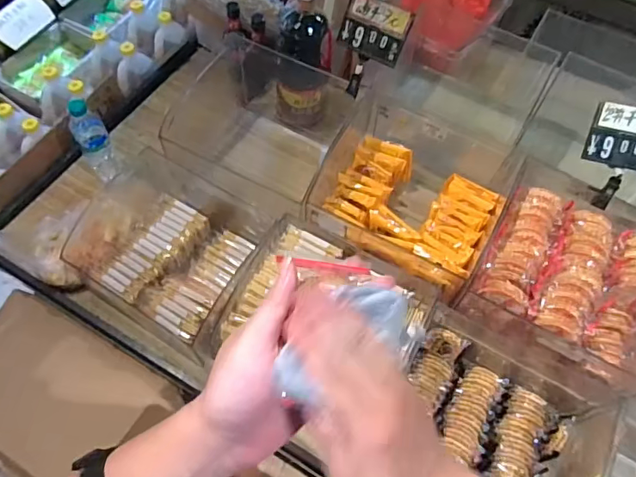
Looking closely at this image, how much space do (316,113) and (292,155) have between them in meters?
0.12

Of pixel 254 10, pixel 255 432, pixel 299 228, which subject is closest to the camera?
pixel 255 432

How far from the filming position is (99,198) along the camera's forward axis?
98.2 centimetres

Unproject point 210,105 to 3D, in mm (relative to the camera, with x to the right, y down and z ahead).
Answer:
(-257, -319, 1182)

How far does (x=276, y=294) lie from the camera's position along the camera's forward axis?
33.5 cm

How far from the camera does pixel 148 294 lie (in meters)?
0.89

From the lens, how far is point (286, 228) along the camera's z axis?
0.87m

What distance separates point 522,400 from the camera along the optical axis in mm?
847

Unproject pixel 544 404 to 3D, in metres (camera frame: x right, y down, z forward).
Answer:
(0.387, 0.283, 0.847)

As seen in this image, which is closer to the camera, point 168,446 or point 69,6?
point 168,446

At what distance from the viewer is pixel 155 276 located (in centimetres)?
95.3

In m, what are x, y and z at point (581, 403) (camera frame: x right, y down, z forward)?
(0.438, 0.274, 0.824)

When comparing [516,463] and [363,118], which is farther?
[363,118]

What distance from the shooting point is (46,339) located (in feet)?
3.35

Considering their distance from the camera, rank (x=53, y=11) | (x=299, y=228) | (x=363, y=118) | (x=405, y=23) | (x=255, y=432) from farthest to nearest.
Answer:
(x=53, y=11)
(x=363, y=118)
(x=299, y=228)
(x=405, y=23)
(x=255, y=432)

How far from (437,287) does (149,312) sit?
0.50 meters

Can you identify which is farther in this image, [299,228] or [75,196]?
[75,196]

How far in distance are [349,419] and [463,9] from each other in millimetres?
1187

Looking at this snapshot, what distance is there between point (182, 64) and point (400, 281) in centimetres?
86.3

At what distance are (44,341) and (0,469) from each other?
0.24 meters

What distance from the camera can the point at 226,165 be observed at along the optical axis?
1002mm

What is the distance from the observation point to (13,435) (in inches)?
36.36

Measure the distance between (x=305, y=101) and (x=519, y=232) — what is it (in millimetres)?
508
